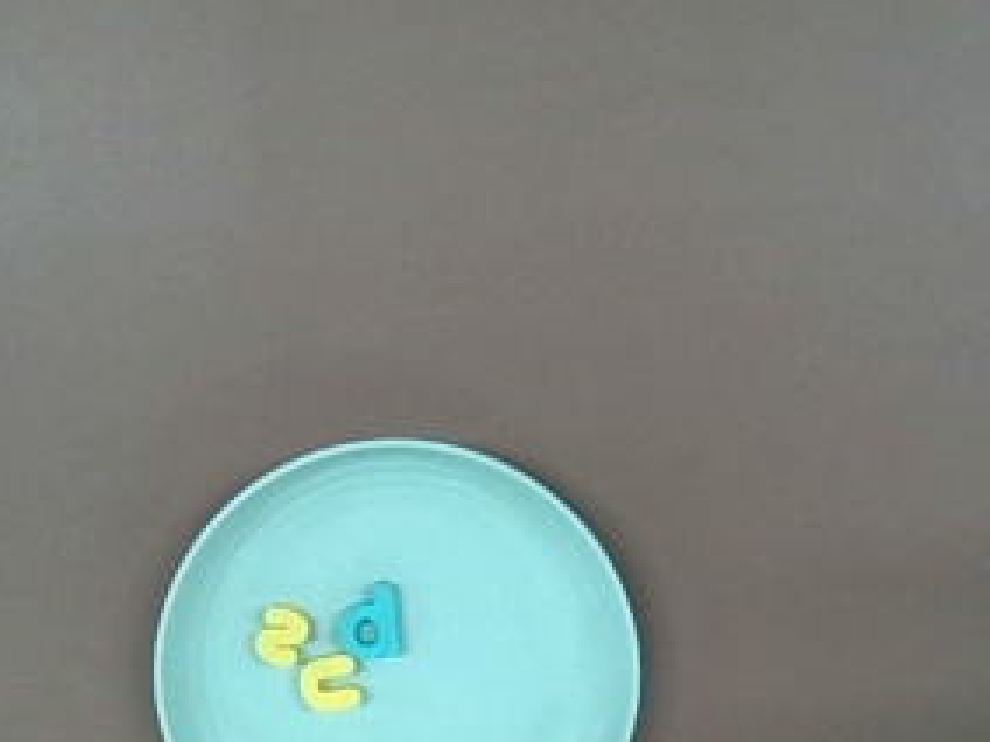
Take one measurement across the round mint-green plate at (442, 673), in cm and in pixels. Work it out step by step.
True size ≈ 19.8 cm
Edges: (155, 673), (638, 673)
Apparent size = 638 - 155 = 483 px
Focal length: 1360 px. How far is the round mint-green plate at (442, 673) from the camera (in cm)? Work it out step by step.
Distance = focal length × true size / apparent size = 1360 × 19.8 / 483 = 55.8 cm
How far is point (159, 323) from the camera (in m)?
0.555
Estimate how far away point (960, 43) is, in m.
0.540
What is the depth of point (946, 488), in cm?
57.0
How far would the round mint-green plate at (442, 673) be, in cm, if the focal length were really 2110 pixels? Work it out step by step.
Distance = focal length × true size / apparent size = 2110 × 19.8 / 483 = 86.5 cm
